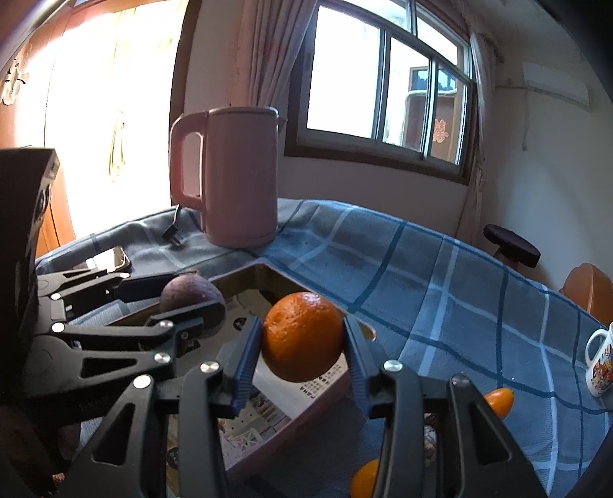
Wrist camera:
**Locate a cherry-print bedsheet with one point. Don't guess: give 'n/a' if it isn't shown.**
n/a

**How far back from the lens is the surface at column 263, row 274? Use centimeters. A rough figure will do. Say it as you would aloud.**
twenty-five centimetres

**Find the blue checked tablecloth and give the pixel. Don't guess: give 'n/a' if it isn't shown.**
column 441, row 291

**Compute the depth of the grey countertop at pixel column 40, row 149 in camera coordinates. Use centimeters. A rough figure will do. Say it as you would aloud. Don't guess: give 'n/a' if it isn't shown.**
n/a

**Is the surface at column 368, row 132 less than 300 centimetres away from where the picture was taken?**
yes

